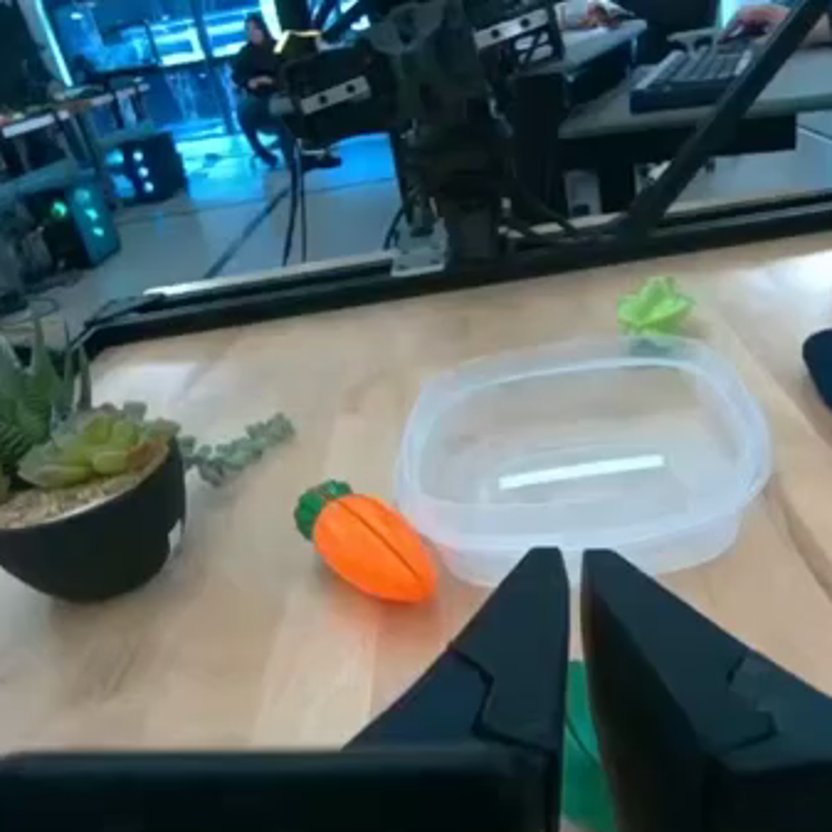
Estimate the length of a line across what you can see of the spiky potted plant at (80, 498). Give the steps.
Actual span ≈ 9.7 cm
Endpoints: (47, 593), (114, 405)
Span in pixels = √((114 - 47)² + (593 - 405)²) = 200 px
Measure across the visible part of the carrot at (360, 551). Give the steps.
Actual span ≈ 3.8 cm
Endpoints: (339, 573), (399, 514)
Span in pixels = √((399 - 339)² + (573 - 514)²) = 84 px
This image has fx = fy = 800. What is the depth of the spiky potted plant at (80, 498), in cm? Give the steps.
Depth = focal length × actual span / span in pixels = 800 × 9.7 / 200 = 38.8 cm
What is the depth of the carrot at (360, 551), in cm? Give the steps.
Depth = focal length × actual span / span in pixels = 800 × 3.8 / 84 = 36.2 cm
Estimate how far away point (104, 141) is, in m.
4.405
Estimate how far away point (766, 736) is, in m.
0.060
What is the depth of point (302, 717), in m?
0.311
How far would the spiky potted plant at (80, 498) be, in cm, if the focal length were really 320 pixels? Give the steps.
Depth = focal length × actual span / span in pixels = 320 × 9.7 / 200 = 15.5 cm
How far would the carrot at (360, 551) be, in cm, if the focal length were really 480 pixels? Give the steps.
Depth = focal length × actual span / span in pixels = 480 × 3.8 / 84 = 21.7 cm
